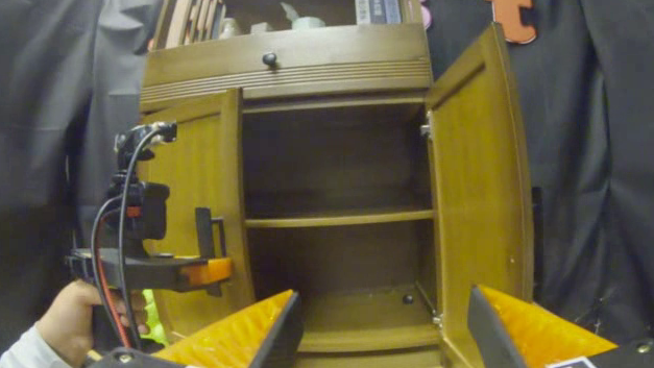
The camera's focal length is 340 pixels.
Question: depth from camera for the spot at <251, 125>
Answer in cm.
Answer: 71.3

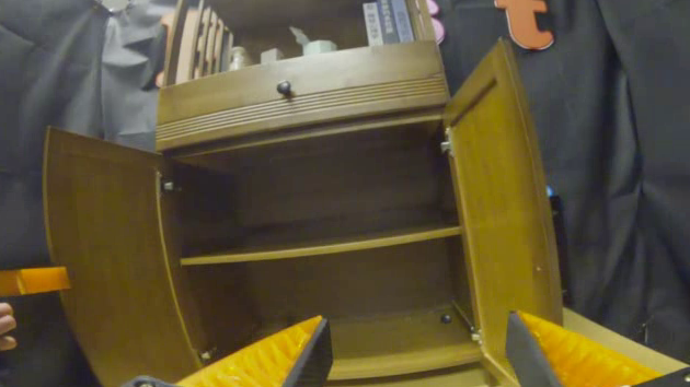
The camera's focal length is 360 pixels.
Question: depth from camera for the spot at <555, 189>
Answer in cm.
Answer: 87.8

